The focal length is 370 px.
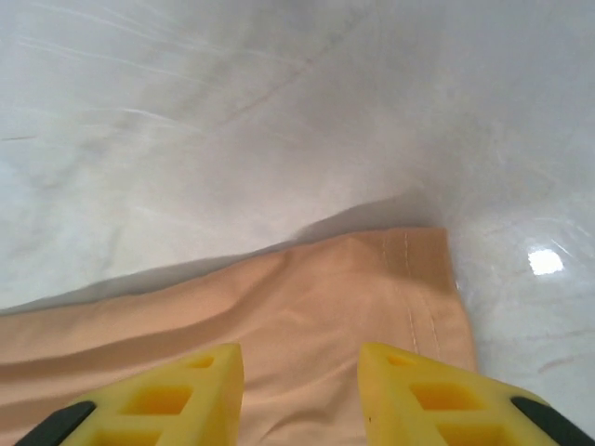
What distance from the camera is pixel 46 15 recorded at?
0.109 m

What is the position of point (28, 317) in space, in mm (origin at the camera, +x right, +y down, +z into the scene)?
(-121, 43, 166)

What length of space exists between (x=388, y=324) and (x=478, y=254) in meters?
0.039

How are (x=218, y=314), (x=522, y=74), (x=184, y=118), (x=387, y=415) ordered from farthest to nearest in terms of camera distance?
(x=218, y=314) → (x=184, y=118) → (x=522, y=74) → (x=387, y=415)

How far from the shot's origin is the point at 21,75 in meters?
0.119

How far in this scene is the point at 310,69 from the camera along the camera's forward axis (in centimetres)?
10.0

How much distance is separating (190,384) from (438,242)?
0.081m

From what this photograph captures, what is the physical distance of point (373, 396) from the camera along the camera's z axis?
0.253 feet

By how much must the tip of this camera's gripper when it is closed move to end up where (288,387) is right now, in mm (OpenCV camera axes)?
(-3, 31, 54)

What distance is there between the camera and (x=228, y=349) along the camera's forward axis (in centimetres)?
8.5

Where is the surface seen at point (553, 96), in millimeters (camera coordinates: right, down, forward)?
(65, -32, 91)

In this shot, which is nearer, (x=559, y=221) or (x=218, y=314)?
(x=559, y=221)

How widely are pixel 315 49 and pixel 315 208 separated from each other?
0.151ft

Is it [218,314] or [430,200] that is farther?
[218,314]

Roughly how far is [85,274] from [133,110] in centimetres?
7.5

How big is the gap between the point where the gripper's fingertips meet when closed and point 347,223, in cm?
4.5

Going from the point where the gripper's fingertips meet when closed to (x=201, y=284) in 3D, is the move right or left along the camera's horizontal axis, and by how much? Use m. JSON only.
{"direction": "left", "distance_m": 0.035}

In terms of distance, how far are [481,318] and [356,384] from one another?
0.053 meters

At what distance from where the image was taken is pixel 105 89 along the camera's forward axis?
0.377 ft

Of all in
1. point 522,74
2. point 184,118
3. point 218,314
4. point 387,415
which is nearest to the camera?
point 387,415

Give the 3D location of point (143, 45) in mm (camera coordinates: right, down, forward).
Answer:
(-44, -53, 107)

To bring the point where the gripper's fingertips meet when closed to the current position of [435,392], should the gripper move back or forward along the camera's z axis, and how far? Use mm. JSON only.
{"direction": "back", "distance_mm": 23}

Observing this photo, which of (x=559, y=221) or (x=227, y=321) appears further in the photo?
(x=227, y=321)

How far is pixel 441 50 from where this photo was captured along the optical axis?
9.2cm

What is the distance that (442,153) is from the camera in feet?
0.334

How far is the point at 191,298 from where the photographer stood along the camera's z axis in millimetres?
137
